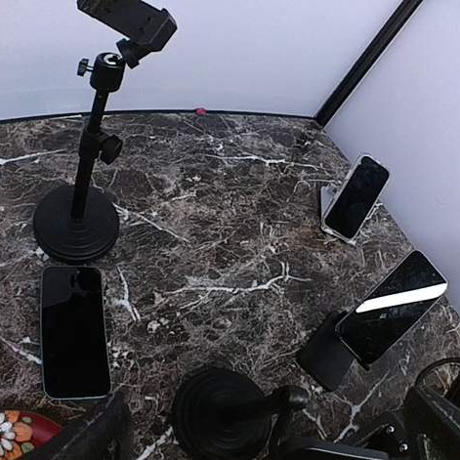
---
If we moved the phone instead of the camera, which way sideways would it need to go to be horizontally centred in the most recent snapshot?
right
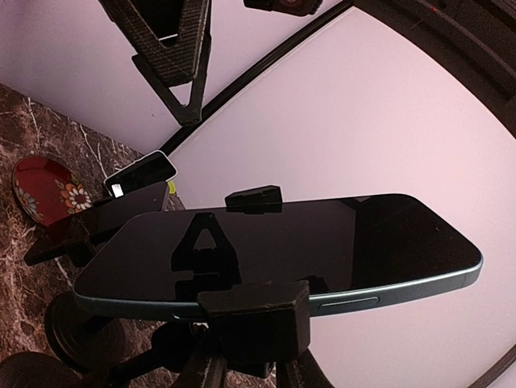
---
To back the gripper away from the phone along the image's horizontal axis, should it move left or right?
left
